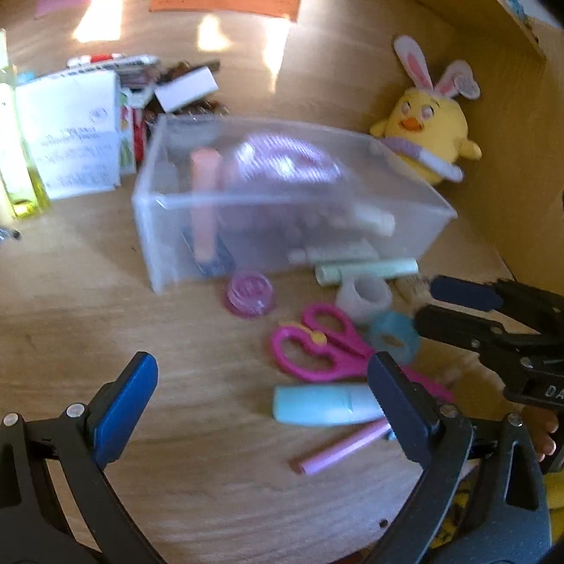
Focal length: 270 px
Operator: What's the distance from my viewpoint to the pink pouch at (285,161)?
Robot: Somewhere near 13.1 cm.
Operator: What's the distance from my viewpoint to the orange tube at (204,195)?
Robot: Somewhere near 13.1 cm.
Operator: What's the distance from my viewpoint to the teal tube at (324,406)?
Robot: Somewhere near 13.3 cm.
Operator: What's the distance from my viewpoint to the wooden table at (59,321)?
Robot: Somewhere near 14.8 cm.
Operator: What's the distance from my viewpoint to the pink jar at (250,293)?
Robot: Somewhere near 17.7 cm.
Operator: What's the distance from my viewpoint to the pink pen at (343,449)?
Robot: Somewhere near 12.2 cm.
